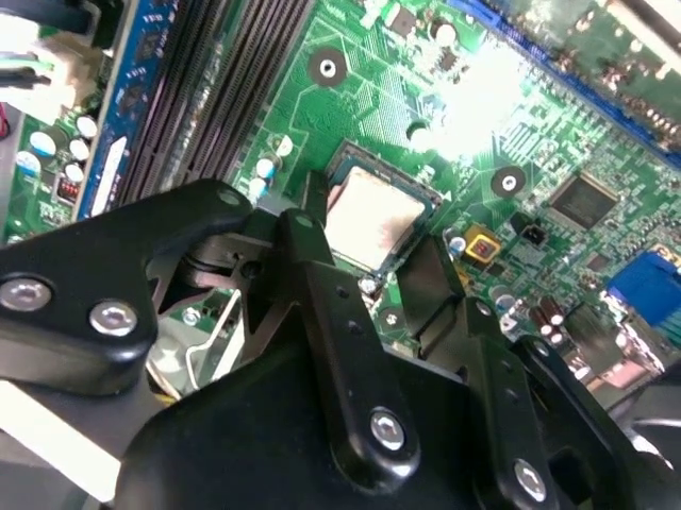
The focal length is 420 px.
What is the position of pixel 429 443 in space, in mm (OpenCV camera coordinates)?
(16, 33, 73)

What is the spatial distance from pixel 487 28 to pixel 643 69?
2.46 inches

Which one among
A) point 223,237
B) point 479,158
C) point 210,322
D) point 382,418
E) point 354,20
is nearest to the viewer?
point 382,418

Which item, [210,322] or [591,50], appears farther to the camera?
[210,322]

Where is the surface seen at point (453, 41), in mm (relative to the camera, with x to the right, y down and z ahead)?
(35, -64, 127)

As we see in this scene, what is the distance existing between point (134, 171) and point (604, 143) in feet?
0.533

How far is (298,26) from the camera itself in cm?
12.4

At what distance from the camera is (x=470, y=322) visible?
0.111 m

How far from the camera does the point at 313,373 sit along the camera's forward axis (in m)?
0.074

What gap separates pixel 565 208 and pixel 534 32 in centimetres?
7.7

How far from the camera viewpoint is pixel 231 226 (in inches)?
4.02

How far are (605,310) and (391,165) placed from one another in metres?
0.118

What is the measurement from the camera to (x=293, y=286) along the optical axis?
92 millimetres

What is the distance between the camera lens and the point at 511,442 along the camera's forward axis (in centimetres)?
7.4

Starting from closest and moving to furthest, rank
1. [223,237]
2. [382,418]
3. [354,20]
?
[382,418] → [223,237] → [354,20]

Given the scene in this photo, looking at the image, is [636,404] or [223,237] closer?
[223,237]

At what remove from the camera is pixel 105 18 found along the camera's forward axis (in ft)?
0.353

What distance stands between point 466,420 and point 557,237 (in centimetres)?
10.9

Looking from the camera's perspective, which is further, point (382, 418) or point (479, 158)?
point (479, 158)

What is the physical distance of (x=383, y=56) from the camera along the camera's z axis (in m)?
0.130

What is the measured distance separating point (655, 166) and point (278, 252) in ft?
0.454

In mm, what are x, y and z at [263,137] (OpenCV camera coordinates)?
(-26, -40, 144)

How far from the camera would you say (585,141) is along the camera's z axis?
0.144 metres
